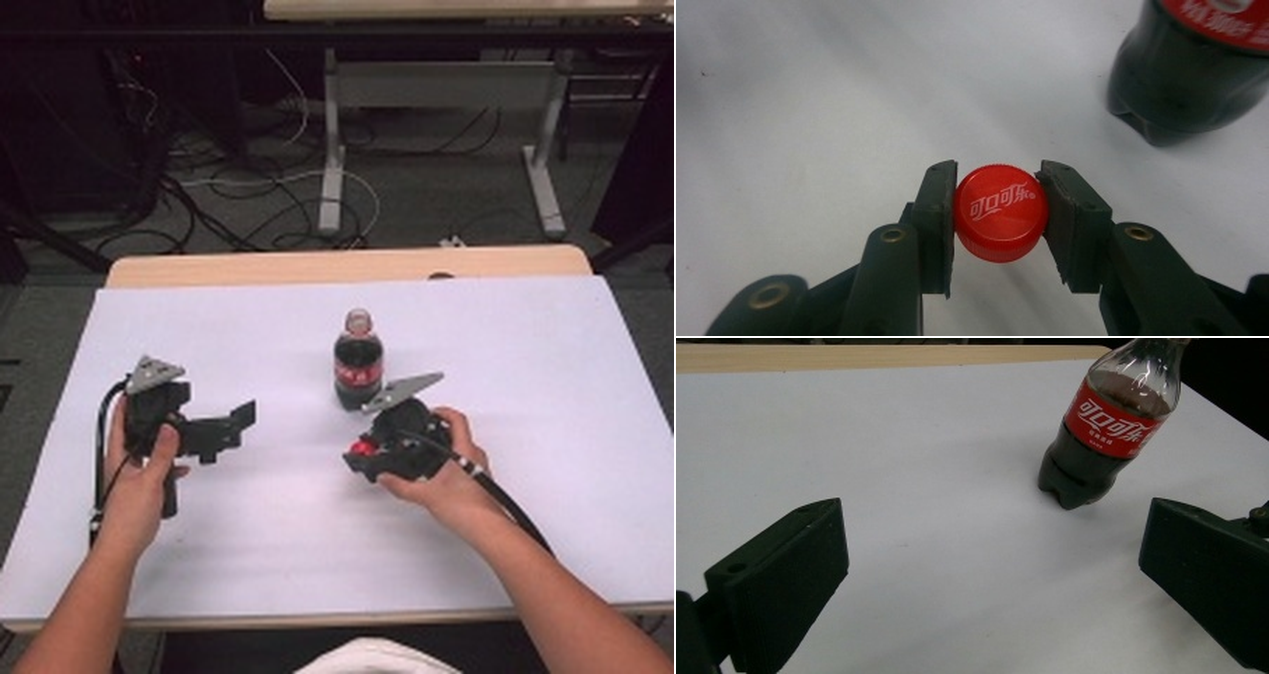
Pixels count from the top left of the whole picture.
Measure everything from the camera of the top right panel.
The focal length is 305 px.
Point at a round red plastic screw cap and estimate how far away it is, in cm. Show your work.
Position in the image: (1000, 213)
Edges: (1001, 164), (1001, 262)
Size in pixels = 262 - 164 = 98 px
Real size: about 2.9 cm
Distance from the camera = focal length * real size / size in pixels = 305 * 2.9 / 98 = 9.0 cm
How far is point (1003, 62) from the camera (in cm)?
17.9
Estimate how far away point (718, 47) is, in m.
0.208
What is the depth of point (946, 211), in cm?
7.6
